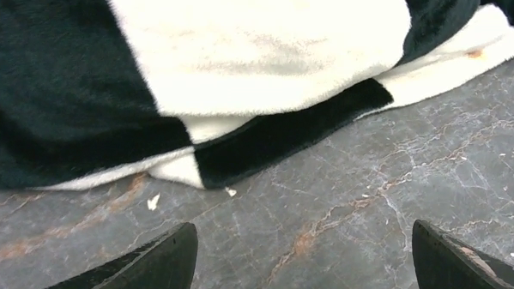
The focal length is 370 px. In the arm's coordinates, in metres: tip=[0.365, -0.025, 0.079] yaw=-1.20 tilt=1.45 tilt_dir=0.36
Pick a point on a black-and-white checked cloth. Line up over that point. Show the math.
Black-and-white checked cloth: at (239, 55)
Where the gripper would land: (300, 284)
Gap right in the image ≈ -0.033 m
Gap up in the image ≈ 0.095 m
Image right, in the arm's axes = (cos(yaw), sin(yaw)) = (cos(-1.20), sin(-1.20)) = (0.362, -0.932)
Image up, in the arm's axes = (-sin(yaw), cos(yaw)) = (0.932, 0.362)
Move = gap right × image right + gap up × image up = -0.033 × (0.362, -0.932) + 0.095 × (0.932, 0.362) = (0.077, 0.065) m
Target = tip + move = (0.365, -0.025) + (0.077, 0.065) = (0.442, 0.040) m
Length of the move = √(0.077² + 0.065²) = 0.101 m
Already lined up (within 0.02 m)? 0.101 ≥ 0.02, so no
